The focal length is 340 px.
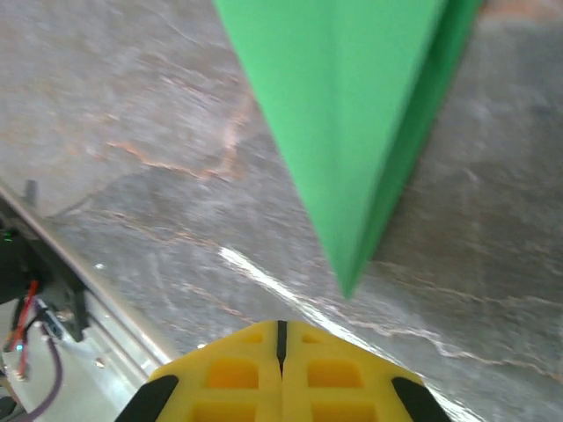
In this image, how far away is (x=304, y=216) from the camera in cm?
11.5

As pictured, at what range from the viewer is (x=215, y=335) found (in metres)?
0.172

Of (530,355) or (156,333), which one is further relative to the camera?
(156,333)

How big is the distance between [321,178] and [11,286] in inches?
12.79

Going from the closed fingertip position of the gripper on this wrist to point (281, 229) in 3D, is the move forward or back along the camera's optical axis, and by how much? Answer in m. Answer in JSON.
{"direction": "forward", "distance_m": 0.030}

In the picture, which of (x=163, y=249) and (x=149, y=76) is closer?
(x=149, y=76)

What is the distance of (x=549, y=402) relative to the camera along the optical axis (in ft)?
0.278

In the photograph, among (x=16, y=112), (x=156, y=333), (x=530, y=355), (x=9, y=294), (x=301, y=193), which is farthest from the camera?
(x=9, y=294)

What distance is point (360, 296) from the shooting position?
11.1cm

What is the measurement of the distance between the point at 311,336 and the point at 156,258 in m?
0.131

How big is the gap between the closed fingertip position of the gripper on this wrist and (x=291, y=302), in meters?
0.038

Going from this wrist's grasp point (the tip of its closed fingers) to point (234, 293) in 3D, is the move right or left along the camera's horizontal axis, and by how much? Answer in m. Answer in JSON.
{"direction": "left", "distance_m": 0.023}

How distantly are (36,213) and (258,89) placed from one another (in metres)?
0.283

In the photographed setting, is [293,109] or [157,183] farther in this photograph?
[157,183]

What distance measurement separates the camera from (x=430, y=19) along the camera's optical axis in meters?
0.074

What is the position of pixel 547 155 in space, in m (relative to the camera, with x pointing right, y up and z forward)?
(0.055, 0.011, 0.071)

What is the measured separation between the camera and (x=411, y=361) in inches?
4.17

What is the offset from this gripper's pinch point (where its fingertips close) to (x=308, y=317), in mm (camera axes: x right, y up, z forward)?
(8, -6, 35)

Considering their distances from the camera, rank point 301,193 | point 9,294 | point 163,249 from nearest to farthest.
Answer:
point 301,193 → point 163,249 → point 9,294

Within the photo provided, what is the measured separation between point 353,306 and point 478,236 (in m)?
0.046

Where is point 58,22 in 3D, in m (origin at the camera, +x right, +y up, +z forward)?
(-0.119, 0.098, 0.179)

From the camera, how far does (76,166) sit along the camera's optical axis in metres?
0.217

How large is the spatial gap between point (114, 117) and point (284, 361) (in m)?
0.154

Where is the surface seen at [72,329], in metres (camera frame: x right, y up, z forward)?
(-0.188, -0.107, 0.301)

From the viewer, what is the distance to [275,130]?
0.111m

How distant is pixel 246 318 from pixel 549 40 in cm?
13.6

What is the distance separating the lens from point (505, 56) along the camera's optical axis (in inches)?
2.78
